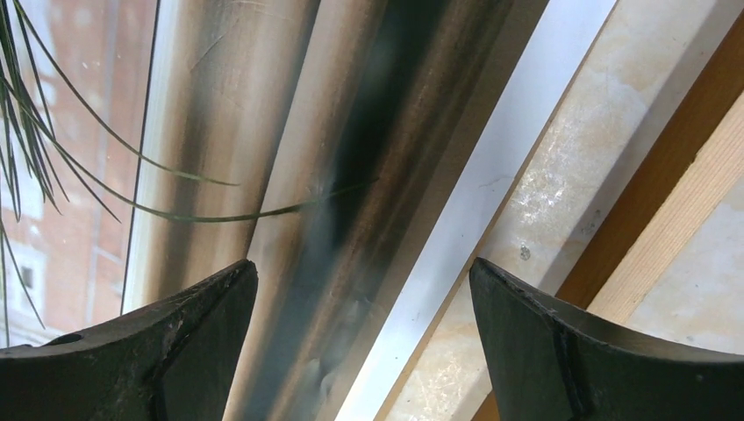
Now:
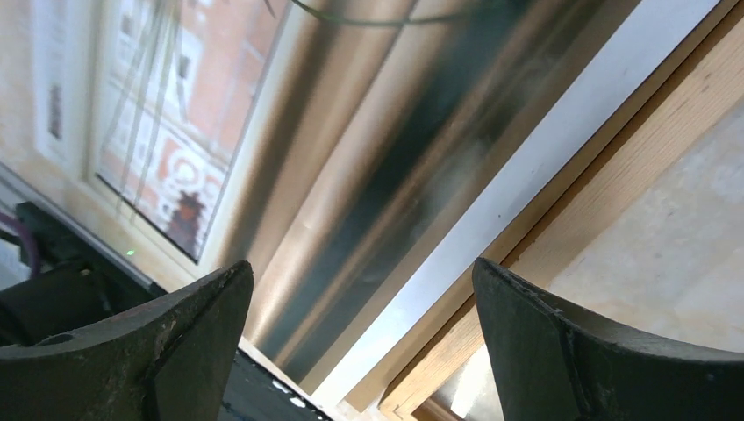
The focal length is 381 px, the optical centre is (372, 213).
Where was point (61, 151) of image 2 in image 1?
out of view
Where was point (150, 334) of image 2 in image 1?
on the gripper
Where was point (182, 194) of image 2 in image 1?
out of view
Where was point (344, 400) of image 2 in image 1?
out of view
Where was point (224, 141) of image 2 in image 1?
hidden
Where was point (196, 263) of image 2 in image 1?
out of view
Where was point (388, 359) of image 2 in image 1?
out of view
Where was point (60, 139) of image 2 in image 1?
out of view
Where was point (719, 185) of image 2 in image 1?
hidden
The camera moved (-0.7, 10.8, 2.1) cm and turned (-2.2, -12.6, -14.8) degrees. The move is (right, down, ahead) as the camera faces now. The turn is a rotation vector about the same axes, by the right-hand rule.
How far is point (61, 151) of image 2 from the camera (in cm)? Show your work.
In image 1: out of view, so can't triangulate
Depth by eye ≈ 27.9 cm
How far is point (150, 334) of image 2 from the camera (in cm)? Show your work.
In image 1: it moves with the camera, so can't triangulate
Depth by eye ≈ 7.9 cm
